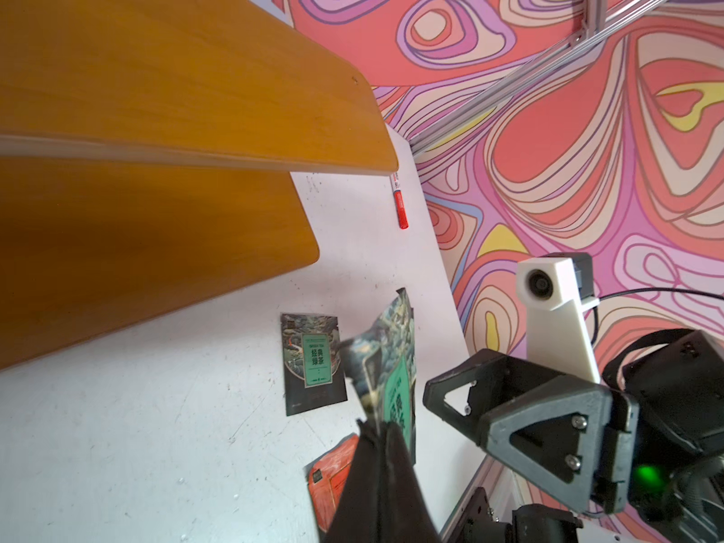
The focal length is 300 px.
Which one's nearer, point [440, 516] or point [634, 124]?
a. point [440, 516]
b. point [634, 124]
a
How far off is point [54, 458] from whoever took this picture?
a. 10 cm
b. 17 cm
b
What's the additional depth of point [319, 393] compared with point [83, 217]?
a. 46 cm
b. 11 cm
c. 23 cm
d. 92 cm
b
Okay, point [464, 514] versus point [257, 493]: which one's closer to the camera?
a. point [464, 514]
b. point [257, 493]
b
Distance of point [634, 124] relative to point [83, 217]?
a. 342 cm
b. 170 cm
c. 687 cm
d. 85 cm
d
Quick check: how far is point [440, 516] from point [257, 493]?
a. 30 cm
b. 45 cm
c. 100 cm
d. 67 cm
a
